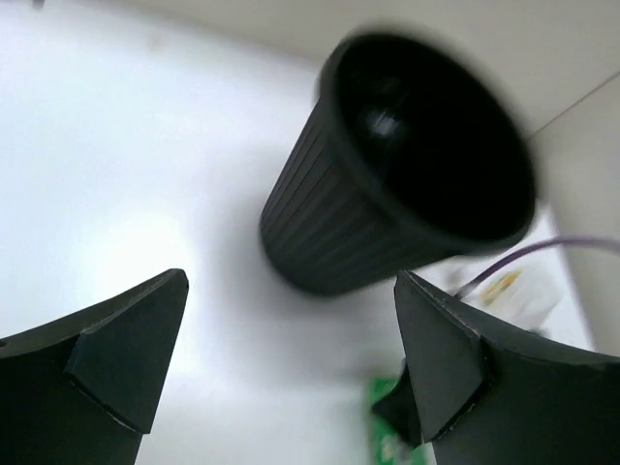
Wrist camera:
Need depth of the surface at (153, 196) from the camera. 18.8 inches
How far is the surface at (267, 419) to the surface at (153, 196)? 12.0 inches
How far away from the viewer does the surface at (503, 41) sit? 27.4 inches
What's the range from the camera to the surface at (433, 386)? 4.2 inches
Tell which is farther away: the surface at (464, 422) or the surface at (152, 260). The surface at (152, 260)
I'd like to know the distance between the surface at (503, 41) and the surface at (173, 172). 25.1 inches
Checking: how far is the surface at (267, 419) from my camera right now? 17.2 inches
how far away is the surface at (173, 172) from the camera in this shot 19.6 inches
